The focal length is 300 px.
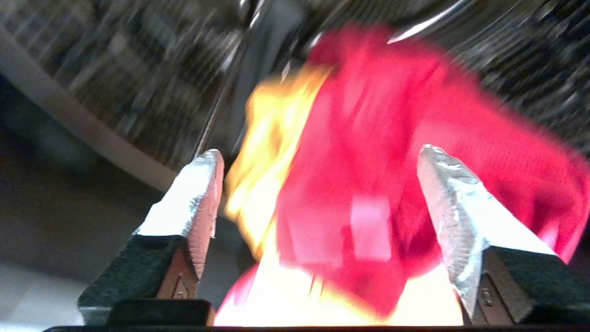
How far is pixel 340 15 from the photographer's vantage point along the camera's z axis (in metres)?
0.530

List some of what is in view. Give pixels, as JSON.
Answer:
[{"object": "red cloth", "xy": [391, 115]}]

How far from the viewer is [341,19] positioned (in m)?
0.525

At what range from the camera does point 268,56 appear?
1.547 ft

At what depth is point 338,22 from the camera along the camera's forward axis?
1.714 ft

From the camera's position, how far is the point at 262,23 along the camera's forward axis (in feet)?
1.676

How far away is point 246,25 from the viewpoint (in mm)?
495
